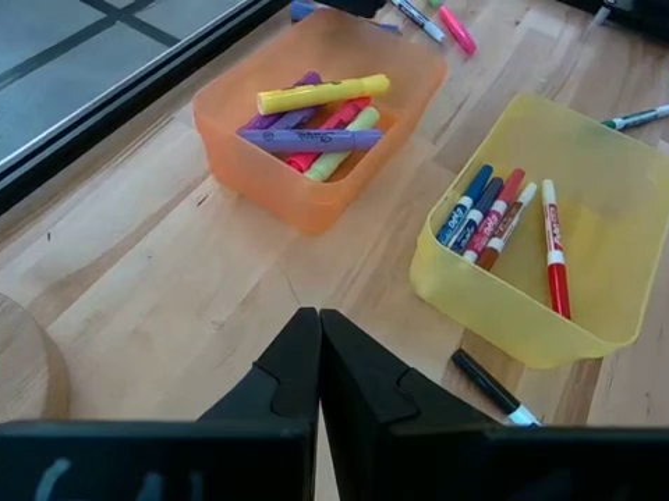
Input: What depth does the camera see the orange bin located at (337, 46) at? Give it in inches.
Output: Approximately 16in
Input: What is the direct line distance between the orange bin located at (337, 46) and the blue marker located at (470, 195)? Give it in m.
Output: Approximately 0.18m
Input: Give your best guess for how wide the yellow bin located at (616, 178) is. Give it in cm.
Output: Approximately 14cm
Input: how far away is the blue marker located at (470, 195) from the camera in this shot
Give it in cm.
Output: Approximately 36cm
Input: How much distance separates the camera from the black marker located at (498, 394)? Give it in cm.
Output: Approximately 27cm
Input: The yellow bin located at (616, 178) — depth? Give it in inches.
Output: Approximately 14in
